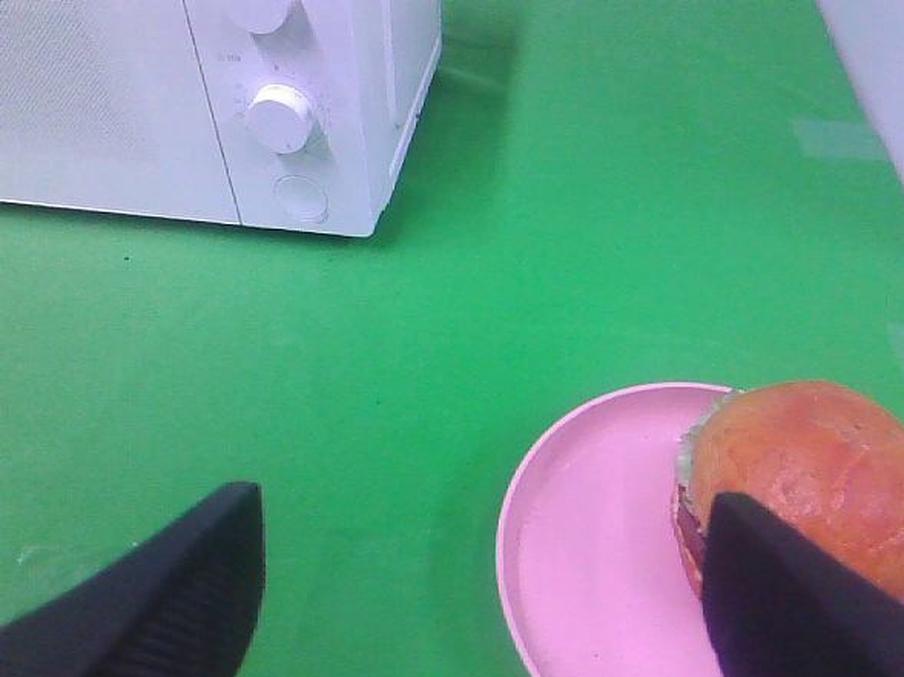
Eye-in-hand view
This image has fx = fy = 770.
<question>Robot, how far forward along the gripper's axis is the pink plate seen at <591, 584> from your fingertips, in centimeters? Roughly is fine. Just the number.</question>
<answer>20</answer>
<question>To get my fingers lined up with the burger seen at <814, 485>, which way and how far do I move sideways, in centimeters? Roughly is fine.</question>
<answer>12 right</answer>
<question>For alignment with the pink plate seen at <591, 584>, is a rightward move of the end effector required? Return a boolean.</question>
<answer>true</answer>
